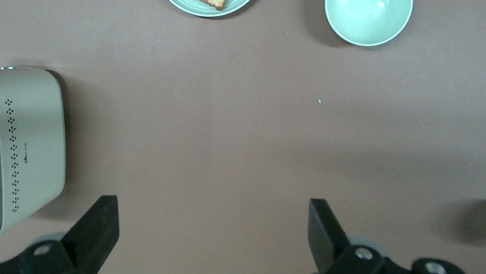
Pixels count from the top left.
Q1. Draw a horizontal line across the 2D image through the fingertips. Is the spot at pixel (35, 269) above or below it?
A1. below

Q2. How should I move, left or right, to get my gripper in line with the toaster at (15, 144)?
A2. left

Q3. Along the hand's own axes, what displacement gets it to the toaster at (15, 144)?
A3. 31.1 cm to the left, then 4.0 cm down, then 30.4 cm forward

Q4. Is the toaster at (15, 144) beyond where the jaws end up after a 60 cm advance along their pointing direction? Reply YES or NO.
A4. NO

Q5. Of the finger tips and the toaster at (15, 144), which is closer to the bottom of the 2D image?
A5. the finger tips

